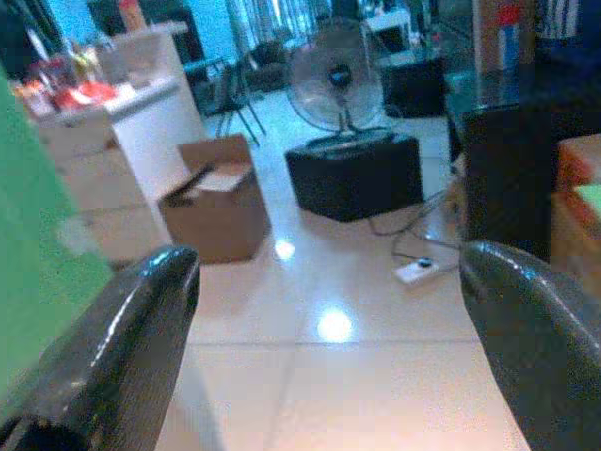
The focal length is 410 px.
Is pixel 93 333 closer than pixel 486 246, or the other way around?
pixel 93 333

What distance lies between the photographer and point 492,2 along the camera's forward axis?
3.696 feet

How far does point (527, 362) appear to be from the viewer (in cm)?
7.5

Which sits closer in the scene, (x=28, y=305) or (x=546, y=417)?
(x=546, y=417)

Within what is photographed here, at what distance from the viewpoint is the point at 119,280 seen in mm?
78

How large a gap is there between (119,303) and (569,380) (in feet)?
0.25

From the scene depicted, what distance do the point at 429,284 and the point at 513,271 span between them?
122.4cm

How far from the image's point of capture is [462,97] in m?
1.05

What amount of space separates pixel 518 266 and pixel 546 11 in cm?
129.3

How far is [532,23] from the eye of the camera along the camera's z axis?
3.679 feet

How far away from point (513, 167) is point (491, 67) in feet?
1.31

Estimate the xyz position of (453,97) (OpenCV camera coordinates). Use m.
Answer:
(0.425, -0.354, 1.121)

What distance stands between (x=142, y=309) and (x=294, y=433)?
3.186ft

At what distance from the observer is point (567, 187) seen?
91.4cm

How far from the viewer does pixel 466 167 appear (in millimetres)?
1018

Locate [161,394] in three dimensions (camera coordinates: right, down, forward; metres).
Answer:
(-0.027, 0.033, 0.080)

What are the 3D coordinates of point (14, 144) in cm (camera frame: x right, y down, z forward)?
(-29.3, -8.3, 41.2)

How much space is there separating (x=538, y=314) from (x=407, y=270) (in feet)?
4.12

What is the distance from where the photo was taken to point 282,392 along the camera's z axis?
3.369ft

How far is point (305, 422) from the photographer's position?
94.4cm

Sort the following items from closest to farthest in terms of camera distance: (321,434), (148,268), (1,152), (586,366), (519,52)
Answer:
(586,366)
(148,268)
(1,152)
(321,434)
(519,52)

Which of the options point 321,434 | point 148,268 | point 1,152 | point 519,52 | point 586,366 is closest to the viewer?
point 586,366

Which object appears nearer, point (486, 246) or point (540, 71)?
point (486, 246)
